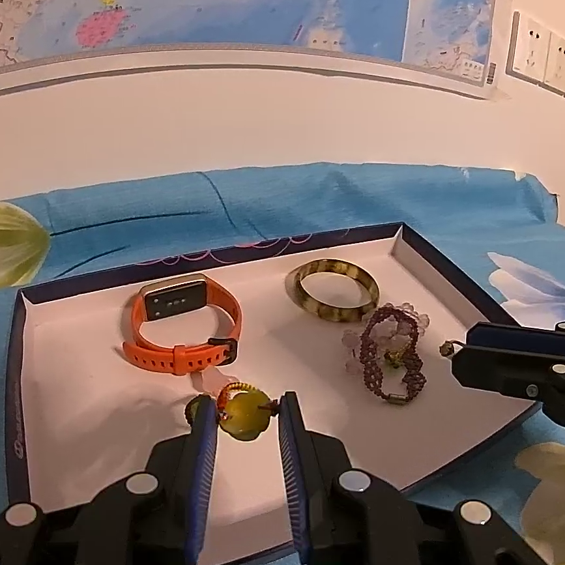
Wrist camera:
Input: Would a camera move just long enough to touch the orange watch be too short to touch the yellow-green jade pendant?
Output: no
Input: If a waterline drawn on the image rose steadily from its bottom edge, which of the orange watch or the yellow-green jade pendant would it reach last?
Output: the orange watch
Input: If I add a logo on one half, which half keeps it off the orange watch, right or left?
Output: right
